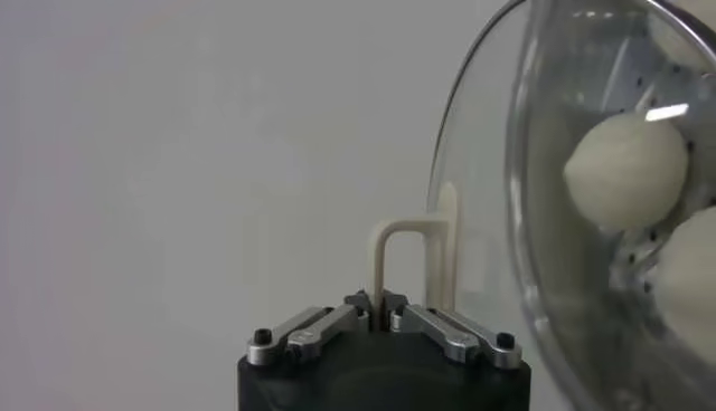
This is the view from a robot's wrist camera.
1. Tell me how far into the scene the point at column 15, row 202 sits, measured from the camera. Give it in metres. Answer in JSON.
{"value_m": 0.472}
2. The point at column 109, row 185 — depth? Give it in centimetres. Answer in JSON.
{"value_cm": 47.3}
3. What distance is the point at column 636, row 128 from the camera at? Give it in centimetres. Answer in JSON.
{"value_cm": 22.8}
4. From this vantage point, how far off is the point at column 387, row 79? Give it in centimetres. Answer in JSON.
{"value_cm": 48.5}
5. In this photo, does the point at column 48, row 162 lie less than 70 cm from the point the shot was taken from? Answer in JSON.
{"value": true}
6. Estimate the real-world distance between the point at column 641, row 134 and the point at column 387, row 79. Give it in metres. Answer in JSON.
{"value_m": 0.319}
